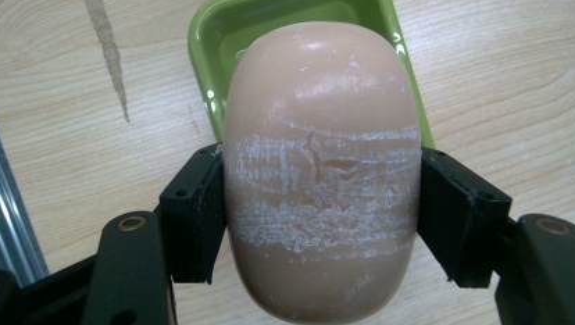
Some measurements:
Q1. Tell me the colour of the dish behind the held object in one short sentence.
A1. The dish is green.

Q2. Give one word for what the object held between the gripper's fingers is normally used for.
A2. Washing

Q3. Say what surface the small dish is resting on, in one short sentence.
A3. The dish is resting on a surface with a light wood grain.

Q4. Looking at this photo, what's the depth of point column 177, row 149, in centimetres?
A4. ~16.7 cm

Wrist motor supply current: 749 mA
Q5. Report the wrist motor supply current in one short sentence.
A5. The wrist motor supply current is 749 mA.

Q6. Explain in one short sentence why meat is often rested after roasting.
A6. Resting lets the juices settle back through the meat so fewer run out when it is cut.

